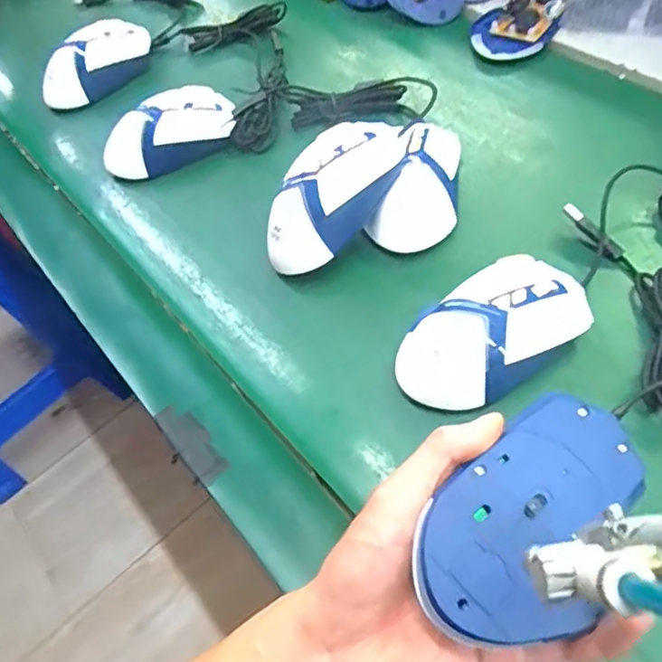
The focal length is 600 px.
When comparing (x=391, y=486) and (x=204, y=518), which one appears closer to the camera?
(x=391, y=486)

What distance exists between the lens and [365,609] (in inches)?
9.83

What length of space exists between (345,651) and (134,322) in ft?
0.909

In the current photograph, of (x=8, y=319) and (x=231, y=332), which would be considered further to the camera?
(x=8, y=319)

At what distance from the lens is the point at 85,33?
2.121ft

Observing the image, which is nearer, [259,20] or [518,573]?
[518,573]

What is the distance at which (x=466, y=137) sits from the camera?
503 millimetres

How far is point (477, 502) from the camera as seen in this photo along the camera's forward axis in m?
0.254

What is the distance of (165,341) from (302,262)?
11.2 centimetres

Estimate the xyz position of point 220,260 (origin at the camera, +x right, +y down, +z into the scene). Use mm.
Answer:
(-88, -56, 477)

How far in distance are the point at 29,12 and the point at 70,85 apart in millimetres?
408

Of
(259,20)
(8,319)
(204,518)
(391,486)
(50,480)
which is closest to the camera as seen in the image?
(391,486)

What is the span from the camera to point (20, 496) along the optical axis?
1310mm

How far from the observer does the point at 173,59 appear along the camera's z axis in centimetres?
68.0

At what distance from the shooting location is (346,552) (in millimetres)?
257

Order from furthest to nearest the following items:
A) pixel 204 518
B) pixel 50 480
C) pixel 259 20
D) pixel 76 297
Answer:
pixel 50 480, pixel 204 518, pixel 259 20, pixel 76 297

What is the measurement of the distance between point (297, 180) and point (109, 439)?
1069 millimetres

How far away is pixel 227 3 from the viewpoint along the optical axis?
2.547 ft

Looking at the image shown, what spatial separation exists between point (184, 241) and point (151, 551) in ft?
2.860

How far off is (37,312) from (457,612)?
1078 millimetres

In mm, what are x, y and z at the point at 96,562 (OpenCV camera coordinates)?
(-465, 459, 1189)

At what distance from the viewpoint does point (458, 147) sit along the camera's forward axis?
47.5 centimetres

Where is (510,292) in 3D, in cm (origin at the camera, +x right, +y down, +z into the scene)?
(10.6, -2.3, 35.4)
